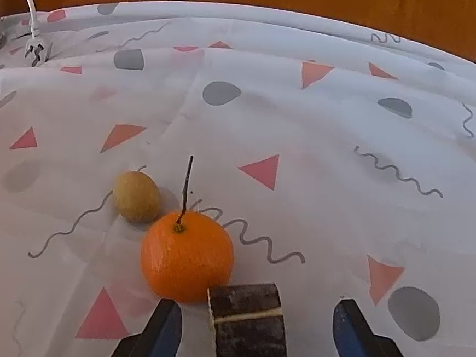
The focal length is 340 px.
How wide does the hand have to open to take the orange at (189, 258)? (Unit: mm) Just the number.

39

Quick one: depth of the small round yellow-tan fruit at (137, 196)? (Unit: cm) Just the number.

16.4

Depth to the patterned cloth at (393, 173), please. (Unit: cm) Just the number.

21.0

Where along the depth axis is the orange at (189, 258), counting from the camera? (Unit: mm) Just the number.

130

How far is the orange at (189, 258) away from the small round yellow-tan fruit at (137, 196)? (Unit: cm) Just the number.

5.5

